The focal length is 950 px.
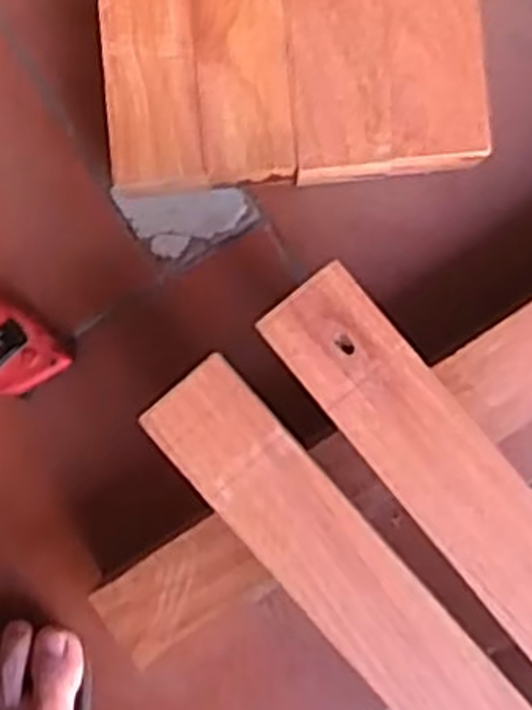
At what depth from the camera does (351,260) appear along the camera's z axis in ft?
2.00

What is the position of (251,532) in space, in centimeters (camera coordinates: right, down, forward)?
(-0.8, 9.2, 49.8)

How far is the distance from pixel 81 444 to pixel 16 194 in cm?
16.8

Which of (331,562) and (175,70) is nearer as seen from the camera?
(331,562)

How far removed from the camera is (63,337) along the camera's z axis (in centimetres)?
60.5

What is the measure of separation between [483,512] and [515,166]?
9.07 inches

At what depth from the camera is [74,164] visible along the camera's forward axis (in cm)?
60.6

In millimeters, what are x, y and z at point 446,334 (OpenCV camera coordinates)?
(114, -13, 623)

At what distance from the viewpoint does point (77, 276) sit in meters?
0.61

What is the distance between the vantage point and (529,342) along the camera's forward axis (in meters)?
0.55

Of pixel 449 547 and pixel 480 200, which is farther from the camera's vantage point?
pixel 480 200

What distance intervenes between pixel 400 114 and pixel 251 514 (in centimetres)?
24.0

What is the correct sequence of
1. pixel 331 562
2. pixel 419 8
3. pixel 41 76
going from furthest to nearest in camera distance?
pixel 41 76 → pixel 419 8 → pixel 331 562

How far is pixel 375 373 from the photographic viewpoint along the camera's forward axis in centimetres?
49.9

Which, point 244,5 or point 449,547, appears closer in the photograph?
point 449,547

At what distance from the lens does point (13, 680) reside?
1.878ft

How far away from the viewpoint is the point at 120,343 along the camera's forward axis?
2.003ft

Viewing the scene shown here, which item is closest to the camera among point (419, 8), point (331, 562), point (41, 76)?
point (331, 562)

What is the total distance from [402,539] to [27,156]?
332 millimetres

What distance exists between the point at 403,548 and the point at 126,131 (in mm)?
288

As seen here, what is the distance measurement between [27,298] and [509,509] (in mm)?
318

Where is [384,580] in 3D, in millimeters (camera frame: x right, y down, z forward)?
(60, 114, 497)

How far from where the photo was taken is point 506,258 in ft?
2.03
